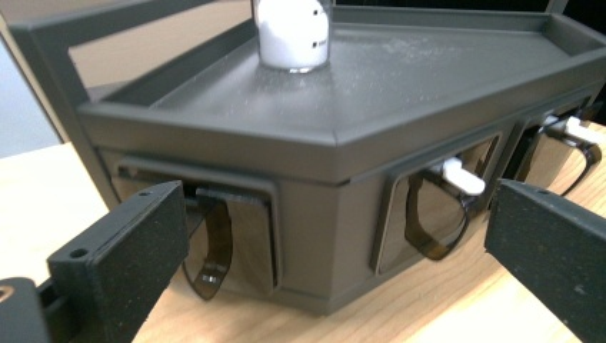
[INFO] the surface at (92, 59) → the surface at (95, 237) length (millimeters): 1416
[INFO] nearest to cam (the white jar|the surface at (398, 220)): surface at (398, 220)
